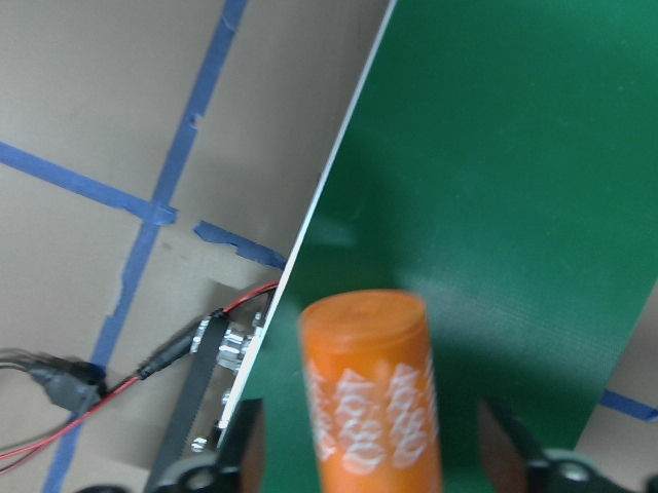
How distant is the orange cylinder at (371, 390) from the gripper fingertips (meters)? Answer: My estimate: 0.010 m.
